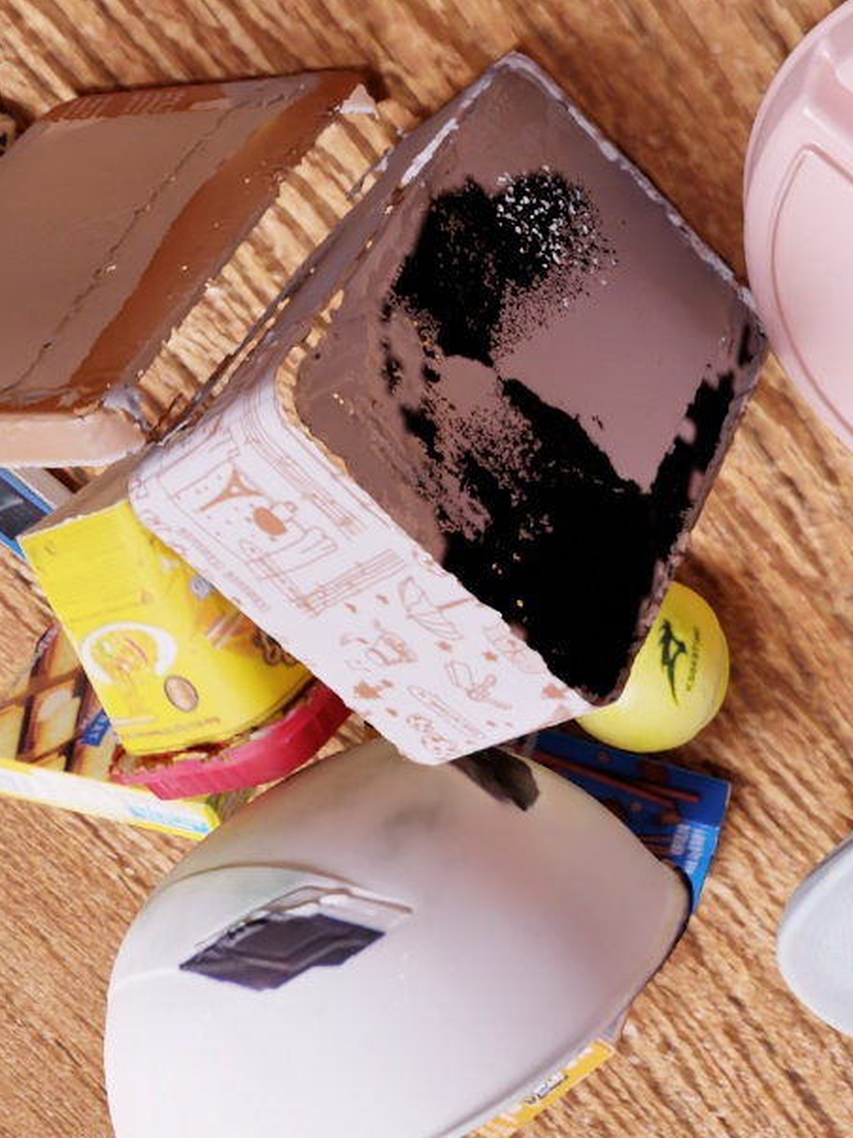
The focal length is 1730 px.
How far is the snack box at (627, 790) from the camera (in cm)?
75.5
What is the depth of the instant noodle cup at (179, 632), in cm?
70.2
